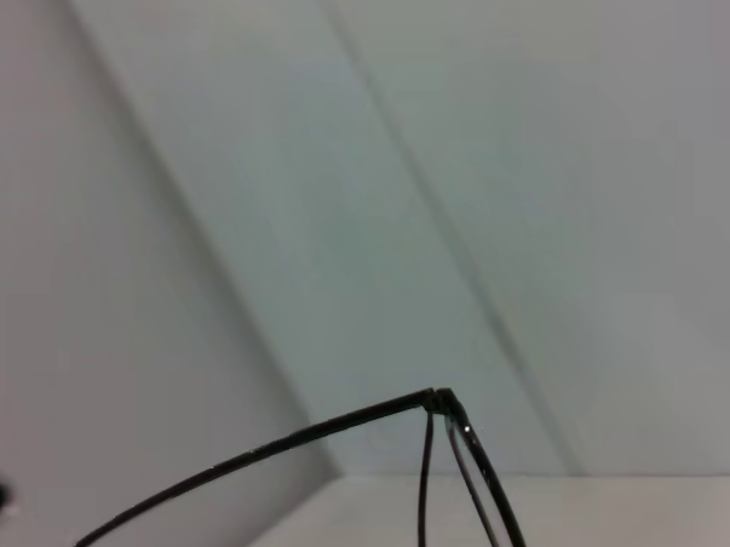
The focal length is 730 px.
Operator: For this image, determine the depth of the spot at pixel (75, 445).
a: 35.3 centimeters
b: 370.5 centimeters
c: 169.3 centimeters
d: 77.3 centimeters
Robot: d
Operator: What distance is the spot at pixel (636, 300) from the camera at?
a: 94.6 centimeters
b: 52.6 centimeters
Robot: b
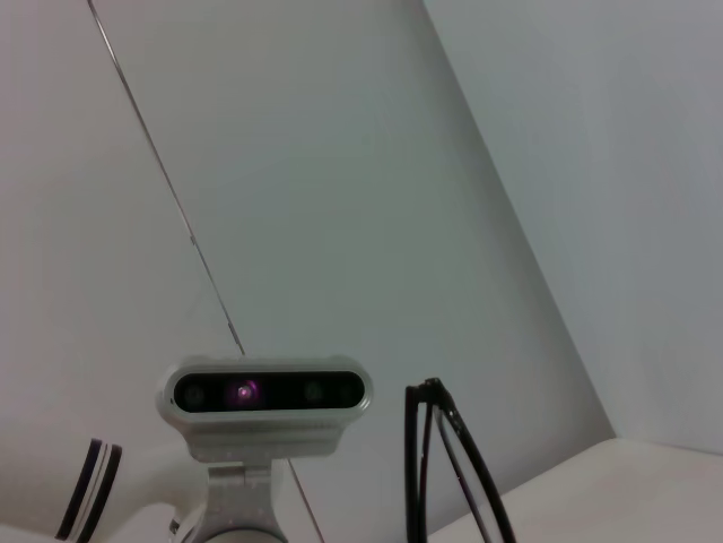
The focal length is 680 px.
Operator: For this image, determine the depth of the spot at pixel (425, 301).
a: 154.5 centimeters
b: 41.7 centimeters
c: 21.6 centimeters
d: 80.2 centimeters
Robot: d
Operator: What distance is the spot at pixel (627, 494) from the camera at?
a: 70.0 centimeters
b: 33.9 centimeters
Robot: a
